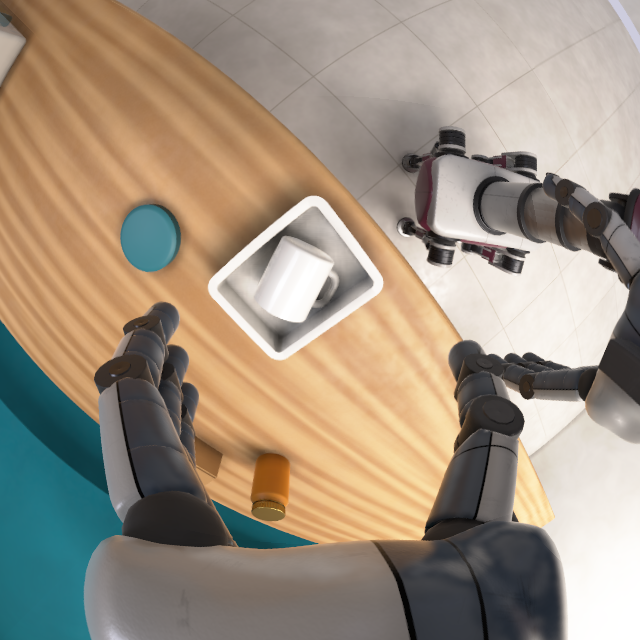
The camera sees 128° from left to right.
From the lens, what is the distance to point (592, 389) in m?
0.09

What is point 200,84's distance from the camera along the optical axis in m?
0.29

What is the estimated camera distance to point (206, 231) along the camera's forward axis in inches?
15.20

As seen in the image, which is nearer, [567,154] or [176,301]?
[176,301]

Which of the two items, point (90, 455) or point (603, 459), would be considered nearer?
point (90, 455)

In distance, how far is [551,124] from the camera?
1.02 m

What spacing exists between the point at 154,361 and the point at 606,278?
8.997ft

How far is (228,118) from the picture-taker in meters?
0.32

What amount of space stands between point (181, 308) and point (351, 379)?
320mm

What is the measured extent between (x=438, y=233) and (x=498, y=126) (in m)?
1.01

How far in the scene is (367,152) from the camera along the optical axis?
3.806ft

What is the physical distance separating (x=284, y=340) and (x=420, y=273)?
1167 millimetres

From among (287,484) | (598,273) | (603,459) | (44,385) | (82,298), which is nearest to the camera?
(82,298)

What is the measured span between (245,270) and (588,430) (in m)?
3.50

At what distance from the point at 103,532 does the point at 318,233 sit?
1.22 meters

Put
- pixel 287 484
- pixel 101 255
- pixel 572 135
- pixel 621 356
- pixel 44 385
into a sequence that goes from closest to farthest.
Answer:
pixel 621 356 → pixel 101 255 → pixel 287 484 → pixel 44 385 → pixel 572 135

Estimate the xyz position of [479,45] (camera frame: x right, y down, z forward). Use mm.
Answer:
(868, -1494, 855)

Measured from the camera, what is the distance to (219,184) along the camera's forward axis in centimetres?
35.8

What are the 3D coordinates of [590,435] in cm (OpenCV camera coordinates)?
(280.6, 119.8, 183.5)

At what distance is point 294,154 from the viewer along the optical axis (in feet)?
1.14

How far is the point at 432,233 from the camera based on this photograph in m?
0.86

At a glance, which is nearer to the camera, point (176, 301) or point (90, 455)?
point (176, 301)

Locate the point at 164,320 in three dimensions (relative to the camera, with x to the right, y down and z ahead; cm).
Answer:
(-6.4, 0.0, 10.6)
